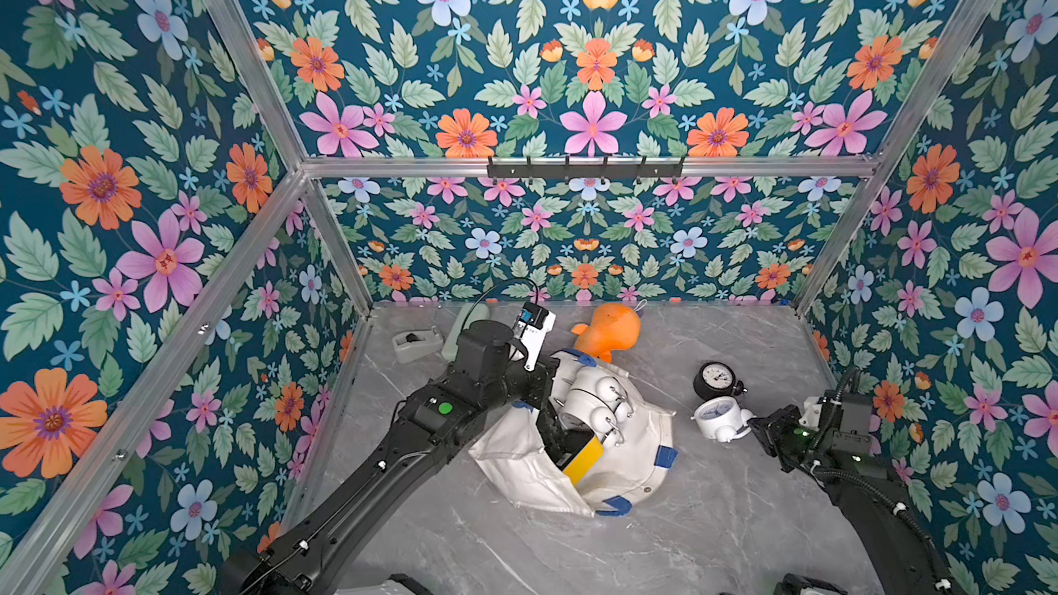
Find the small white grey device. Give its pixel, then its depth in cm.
(406, 348), 109.2 cm
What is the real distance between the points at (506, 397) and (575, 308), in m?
0.642
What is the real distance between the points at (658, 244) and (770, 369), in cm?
40.4
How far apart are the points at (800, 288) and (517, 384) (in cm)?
94.6
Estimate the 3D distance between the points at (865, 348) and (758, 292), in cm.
30.2
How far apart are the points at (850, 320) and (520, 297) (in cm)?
82.0
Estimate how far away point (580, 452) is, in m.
0.850
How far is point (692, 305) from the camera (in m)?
1.257
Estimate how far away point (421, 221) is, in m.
1.074
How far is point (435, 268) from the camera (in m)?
1.182
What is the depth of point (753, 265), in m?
1.172
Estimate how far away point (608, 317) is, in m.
1.088
